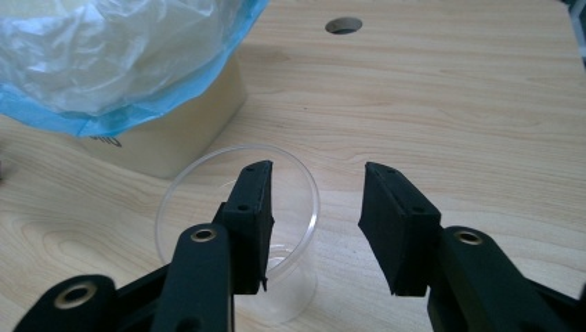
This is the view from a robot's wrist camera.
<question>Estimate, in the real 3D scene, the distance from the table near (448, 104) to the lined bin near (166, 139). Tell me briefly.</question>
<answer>Somewhere around 10 inches.</answer>
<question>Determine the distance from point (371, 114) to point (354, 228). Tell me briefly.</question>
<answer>approx 5 inches</answer>
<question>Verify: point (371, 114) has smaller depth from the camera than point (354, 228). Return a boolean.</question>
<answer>False</answer>
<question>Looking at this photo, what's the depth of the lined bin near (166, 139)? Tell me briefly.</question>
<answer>Looks like 10 inches.</answer>
